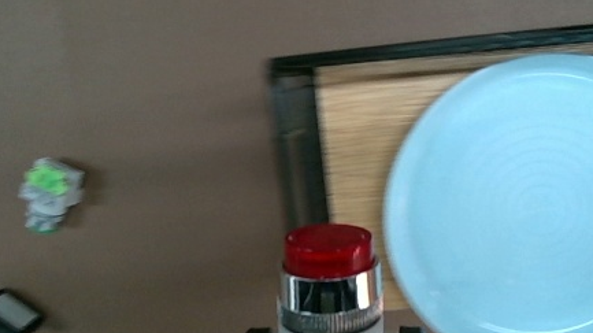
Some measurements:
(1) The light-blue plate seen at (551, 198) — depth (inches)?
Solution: ~12.4 inches
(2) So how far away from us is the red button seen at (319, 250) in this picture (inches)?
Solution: ~5.2 inches
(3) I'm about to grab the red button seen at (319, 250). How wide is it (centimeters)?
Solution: ~2.2 centimeters
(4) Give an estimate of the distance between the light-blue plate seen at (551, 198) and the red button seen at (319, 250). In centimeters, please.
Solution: ~21.8 centimeters
